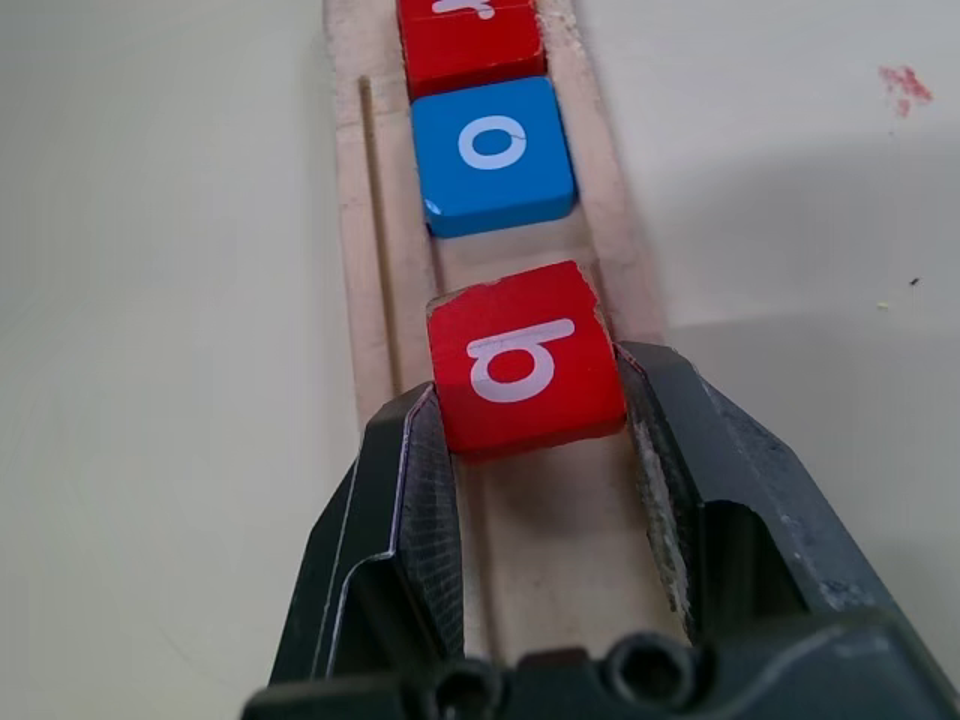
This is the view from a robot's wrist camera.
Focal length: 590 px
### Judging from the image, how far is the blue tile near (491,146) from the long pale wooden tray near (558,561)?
About 8.4 cm

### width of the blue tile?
About 3.1 cm

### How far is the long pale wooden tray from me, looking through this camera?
About 10.4 cm

